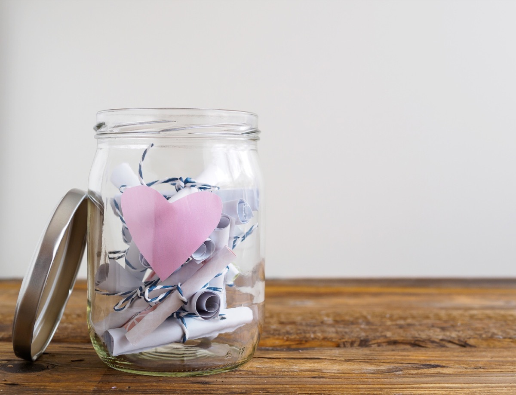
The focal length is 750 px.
| camera range to the clear glass seen at (178,234) | 35.1 centimeters |
| the round lid seen at (51,276) / the pink heart seen at (169,225) distance | 8.2 centimeters |
| the pink heart seen at (169,225) z distance from camera | 35.3 centimeters |
| depth at the rolled-up note seen at (177,332) | 35.3 centimeters |
| the point at (155,203)–the rolled-up note seen at (177,332) distance | 6.1 centimeters |
| the point at (139,261) / the clear glass seen at (178,234) distance | 2.7 centimeters |
| d(the point at (250,131), the point at (47,237)) | 11.4 centimeters |
